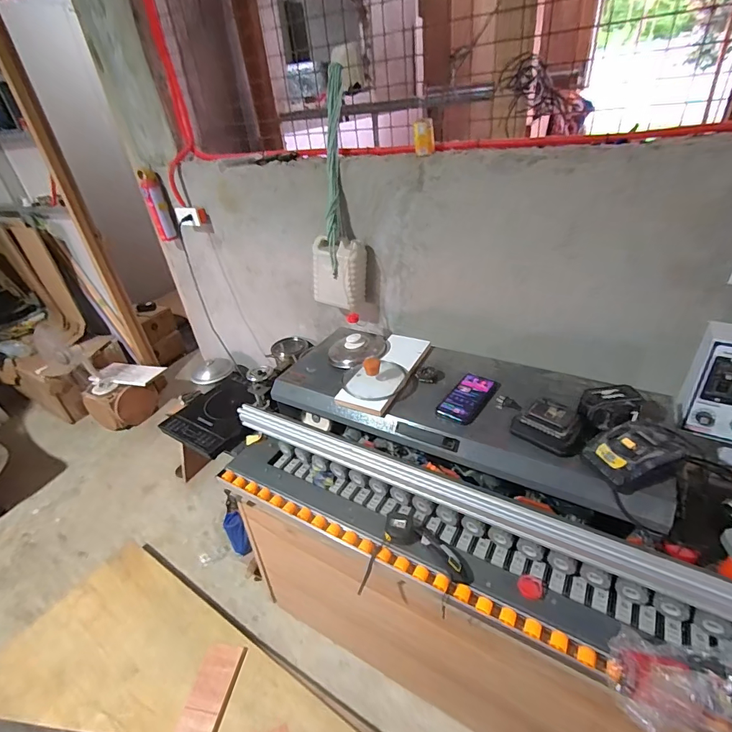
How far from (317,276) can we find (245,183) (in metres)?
0.452

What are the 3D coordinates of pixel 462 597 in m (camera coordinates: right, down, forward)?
(0.192, 0.459, 0.802)

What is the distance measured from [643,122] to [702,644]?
108.8cm

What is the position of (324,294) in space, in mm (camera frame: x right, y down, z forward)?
(-144, -249, 1404)

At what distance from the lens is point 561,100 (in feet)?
3.361

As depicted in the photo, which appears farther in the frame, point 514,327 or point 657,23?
point 514,327

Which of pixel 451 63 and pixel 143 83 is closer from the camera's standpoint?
pixel 451 63

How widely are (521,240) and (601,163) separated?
0.804ft

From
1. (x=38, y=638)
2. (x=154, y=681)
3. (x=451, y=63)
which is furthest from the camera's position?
(x=38, y=638)

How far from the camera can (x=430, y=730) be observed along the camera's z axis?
3.805 feet

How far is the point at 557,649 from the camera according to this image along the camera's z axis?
0.725m

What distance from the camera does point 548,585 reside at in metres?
0.803

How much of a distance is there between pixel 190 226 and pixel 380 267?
2.840 feet

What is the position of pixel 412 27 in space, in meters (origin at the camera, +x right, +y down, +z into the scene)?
(0.119, -0.869, 1.038)

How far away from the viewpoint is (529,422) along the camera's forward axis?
81.1cm

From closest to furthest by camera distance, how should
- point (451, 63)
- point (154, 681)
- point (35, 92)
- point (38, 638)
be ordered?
point (451, 63) < point (154, 681) < point (38, 638) < point (35, 92)

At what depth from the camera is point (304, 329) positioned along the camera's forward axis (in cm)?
169.4

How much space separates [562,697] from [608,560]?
439mm

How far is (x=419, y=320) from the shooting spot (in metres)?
1.386

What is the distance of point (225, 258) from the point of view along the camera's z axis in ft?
5.685

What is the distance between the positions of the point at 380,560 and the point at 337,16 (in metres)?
1.413

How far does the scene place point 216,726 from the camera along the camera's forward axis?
116.4cm

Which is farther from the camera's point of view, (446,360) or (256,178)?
(256,178)
